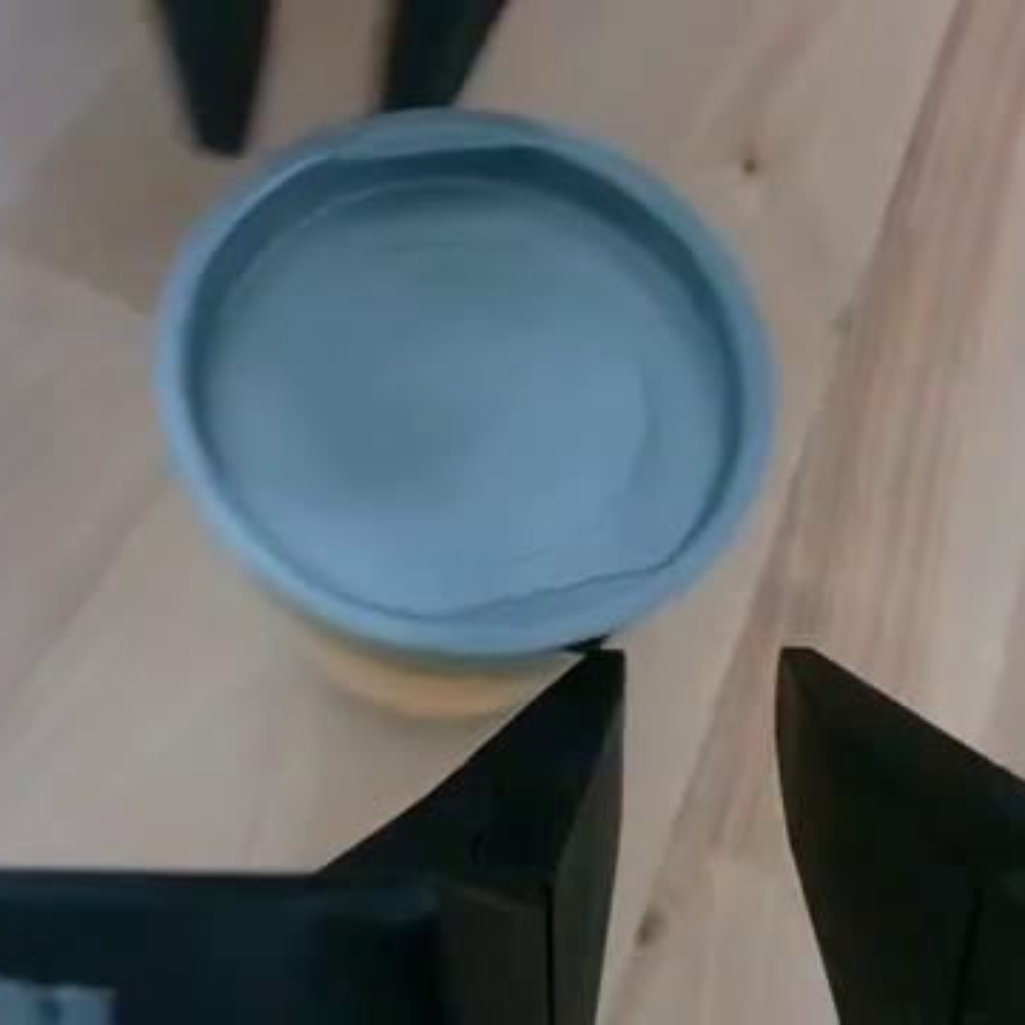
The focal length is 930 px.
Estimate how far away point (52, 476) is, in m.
0.138
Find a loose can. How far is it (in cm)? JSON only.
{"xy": [465, 400], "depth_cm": 9.8}
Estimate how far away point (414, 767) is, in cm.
13.6
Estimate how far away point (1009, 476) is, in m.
0.176
